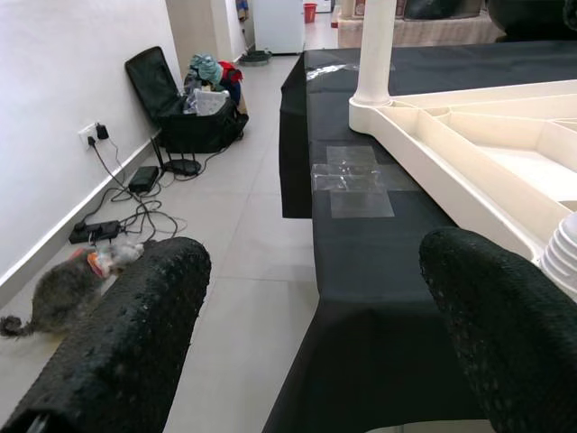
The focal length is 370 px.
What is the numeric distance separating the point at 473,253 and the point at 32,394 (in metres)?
0.088

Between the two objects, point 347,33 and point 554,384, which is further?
point 347,33

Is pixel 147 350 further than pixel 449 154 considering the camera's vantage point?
No

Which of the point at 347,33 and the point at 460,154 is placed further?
the point at 347,33

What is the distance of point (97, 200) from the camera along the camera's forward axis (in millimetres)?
1579

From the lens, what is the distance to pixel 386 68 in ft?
1.491

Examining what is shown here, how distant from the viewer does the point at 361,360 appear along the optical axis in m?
0.254

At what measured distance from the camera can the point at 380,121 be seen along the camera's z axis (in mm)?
452

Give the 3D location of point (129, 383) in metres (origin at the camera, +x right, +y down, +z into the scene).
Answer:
(-0.027, 0.029, 0.061)

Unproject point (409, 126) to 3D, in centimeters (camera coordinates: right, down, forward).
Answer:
(14.9, -11.0, 46.3)

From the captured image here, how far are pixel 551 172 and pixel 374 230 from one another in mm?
218

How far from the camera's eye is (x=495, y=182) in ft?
1.075

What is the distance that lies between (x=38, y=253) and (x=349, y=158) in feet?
4.253

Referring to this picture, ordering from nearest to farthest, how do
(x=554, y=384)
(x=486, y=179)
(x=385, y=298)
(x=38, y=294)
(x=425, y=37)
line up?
(x=554, y=384) → (x=385, y=298) → (x=486, y=179) → (x=38, y=294) → (x=425, y=37)

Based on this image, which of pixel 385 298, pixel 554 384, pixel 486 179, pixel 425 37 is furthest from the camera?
pixel 425 37

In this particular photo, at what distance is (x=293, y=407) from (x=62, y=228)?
1.420 m

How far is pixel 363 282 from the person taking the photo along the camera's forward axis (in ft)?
0.871

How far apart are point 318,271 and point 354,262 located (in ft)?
0.095

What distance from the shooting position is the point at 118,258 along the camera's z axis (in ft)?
3.563

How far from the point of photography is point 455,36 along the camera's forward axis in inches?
49.50

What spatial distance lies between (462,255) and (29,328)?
120.3 centimetres

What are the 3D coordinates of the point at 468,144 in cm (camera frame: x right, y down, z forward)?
(17.6, -6.9, 36.4)

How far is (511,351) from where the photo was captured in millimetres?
66
